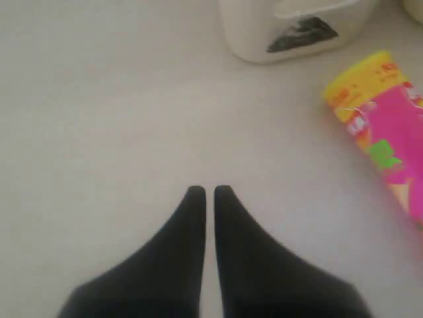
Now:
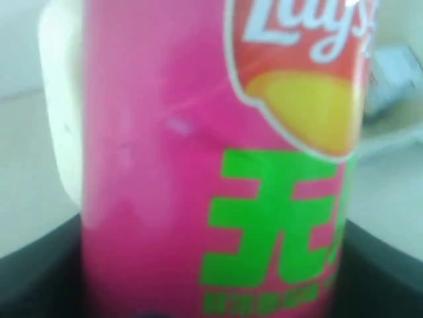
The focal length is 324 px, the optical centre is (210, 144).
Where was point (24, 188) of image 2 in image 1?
[129, 25]
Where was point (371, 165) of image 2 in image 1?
out of view
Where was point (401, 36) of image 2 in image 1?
out of view
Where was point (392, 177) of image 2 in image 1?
out of view
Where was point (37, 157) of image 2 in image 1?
[141, 0]
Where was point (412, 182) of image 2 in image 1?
out of view
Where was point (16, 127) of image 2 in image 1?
out of view
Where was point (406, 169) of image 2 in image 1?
out of view
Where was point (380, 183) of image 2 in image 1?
out of view
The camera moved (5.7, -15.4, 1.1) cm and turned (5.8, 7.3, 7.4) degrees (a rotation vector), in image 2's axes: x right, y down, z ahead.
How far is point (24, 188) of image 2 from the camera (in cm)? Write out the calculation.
Match in image 1: (129, 25)
Lens distortion: small
With the camera's turn undone = (129, 25) rotated by (-5.8, -7.3, -7.4) degrees = (74, 71)
Disparity in y = 71 - 188 = -117 px
Pixels from centre = 71 - 144 = -73 px
Depth = (focal length * move down - pixels from centre * move ahead) / disparity = (324 * (-15.4) - (-73) * 1.1) / (-117) = (-4989.6 - (-80.3)) / (-117) = -4909.3 / (-117) = 42.0 cm
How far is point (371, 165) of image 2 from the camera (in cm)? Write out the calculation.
Match in image 1: out of view, so can't triangulate
Depth by eye: about 42.0 cm
